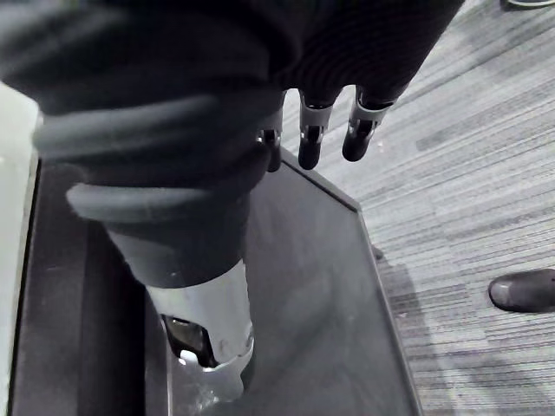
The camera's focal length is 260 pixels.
1. Along the optical axis, what's the offset from the shoe at (520, 290) to the spot at (441, 321)? Answer in a sentence.
I'd say 7cm.
2. Find the distance between the spot at (539, 134) and the camera. Answer in a sentence.
That's 49cm.
3. Which object, the spot at (468, 173) or the spot at (261, 153), has more distance to the camera? Tell me briefly.
the spot at (468, 173)
4. Find how much deeper the spot at (473, 98) is than the spot at (547, 153) in this image. Tell me briefly.
About 10cm further away.
5. the spot at (48, 48) further than 6cm from cam
Reply YES or NO.
NO
6. How far apart are the spot at (473, 98) and the shoe at (520, 290) in real space, point to point? Tell me briefly.
Roughly 41cm.
7. How far apart, point to point, are the spot at (48, 48) and the spot at (261, 153)? Answer in a sentence.
The distance is about 4cm.
